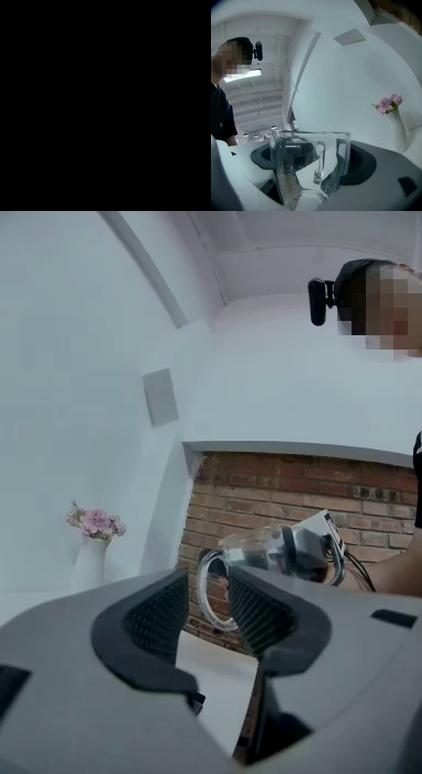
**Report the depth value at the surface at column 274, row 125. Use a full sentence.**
The depth of the surface at column 274, row 125 is 5.48 m.

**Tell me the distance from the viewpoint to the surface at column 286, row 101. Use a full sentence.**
The distance between the lens and the surface at column 286, row 101 is 2.54 m.

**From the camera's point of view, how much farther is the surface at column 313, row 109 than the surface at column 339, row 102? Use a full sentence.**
The difference in camera distance, the surface at column 313, row 109 minus the surface at column 339, row 102, is 0.43 m.

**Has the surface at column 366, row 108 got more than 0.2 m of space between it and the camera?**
yep

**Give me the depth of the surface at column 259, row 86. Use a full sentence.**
From the viewpoint of this photo, the surface at column 259, row 86 is 2.08 m away.

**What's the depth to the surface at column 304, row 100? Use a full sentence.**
The surface at column 304, row 100 lies at roughly 1.32 m from the camera.

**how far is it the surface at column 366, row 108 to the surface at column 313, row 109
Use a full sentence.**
Between the surface at column 366, row 108 and the surface at column 313, row 109, the distance is 0.79 m.

